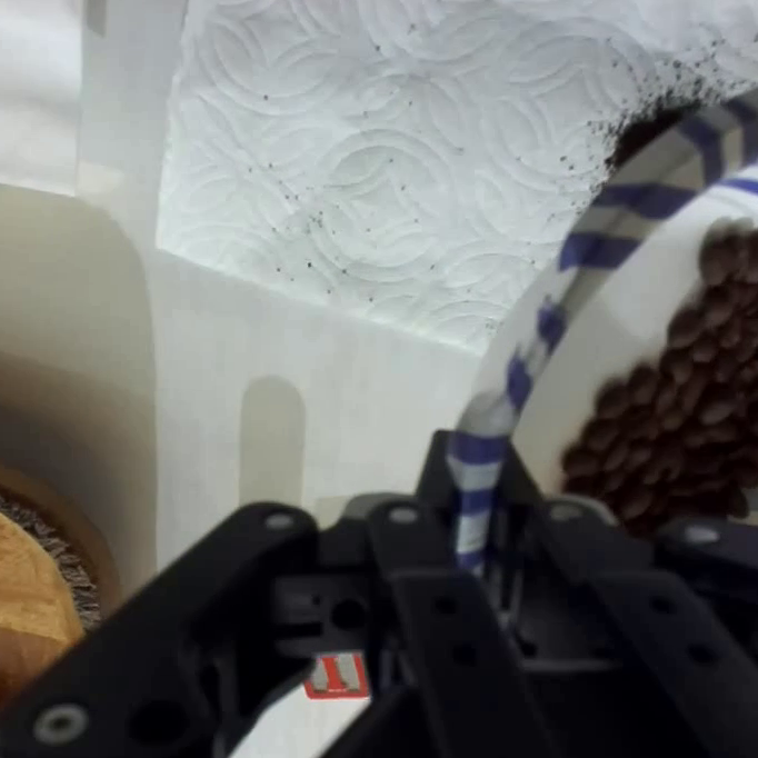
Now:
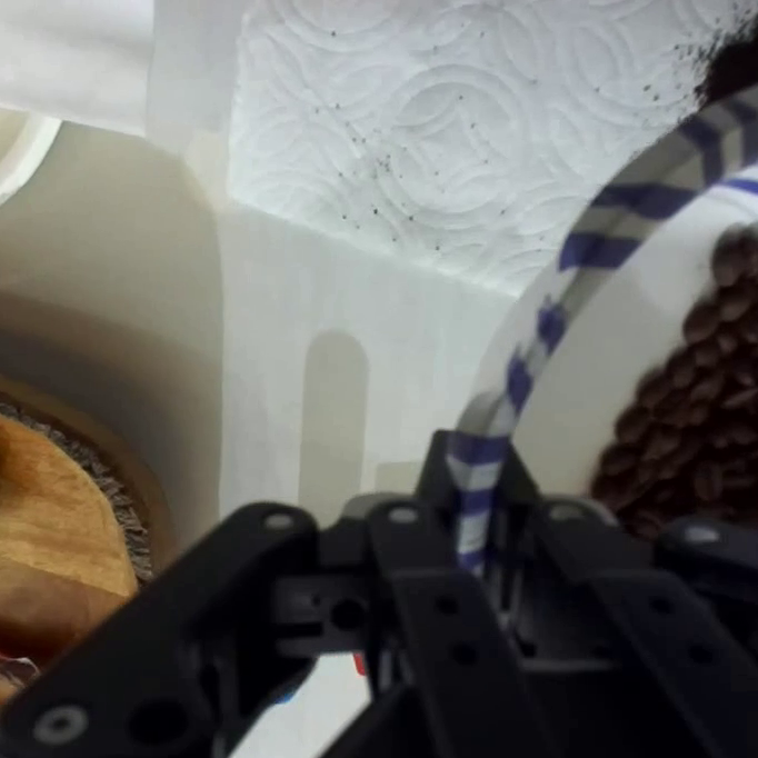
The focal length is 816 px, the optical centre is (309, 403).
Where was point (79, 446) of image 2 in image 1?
[19, 508]
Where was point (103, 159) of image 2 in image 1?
[21, 209]
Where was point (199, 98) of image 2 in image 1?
[125, 151]
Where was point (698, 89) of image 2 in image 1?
[608, 161]
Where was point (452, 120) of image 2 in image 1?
[383, 182]
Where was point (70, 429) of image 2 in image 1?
[7, 491]
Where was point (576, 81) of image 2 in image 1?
[499, 150]
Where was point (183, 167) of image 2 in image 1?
[109, 218]
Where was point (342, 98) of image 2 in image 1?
[274, 157]
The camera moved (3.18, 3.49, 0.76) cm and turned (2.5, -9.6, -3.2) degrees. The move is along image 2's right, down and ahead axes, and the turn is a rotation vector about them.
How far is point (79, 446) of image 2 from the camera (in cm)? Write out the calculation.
Match in image 1: (19, 508)
Lens distortion: small
With the camera's turn undone = (19, 508) rotated by (-2.5, 9.6, 3.2) degrees = (158, 527)
Shift in y = 527 − 446 = 81 px
Pixels from centre = 527 − 403 = 124 px
Depth = (focal length × move down − pixels from centre × move ahead) ÷ shift = (816 × 3.49 − 124 × 0.76) ÷ 81 = (2847.84 − 94.24) ÷ 81 = 2753.6 ÷ 81 = 34.0 cm
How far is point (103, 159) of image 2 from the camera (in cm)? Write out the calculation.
Match in image 1: (21, 209)
Lens distortion: small
With the camera's turn undone = (21, 209) rotated by (-2.5, 9.6, 3.2) degrees = (179, 242)
Shift in y = 242 − 159 = 83 px
Pixels from centre = 242 − 403 = -161 px
Depth = (focal length × move down − pixels from centre × move ahead) ÷ shift = (816 × 3.49 − (-161) × 0.76) ÷ 83 = (2847.84 − (-122.36)) ÷ 83 = 2970.2 ÷ 83 = 35.8 cm
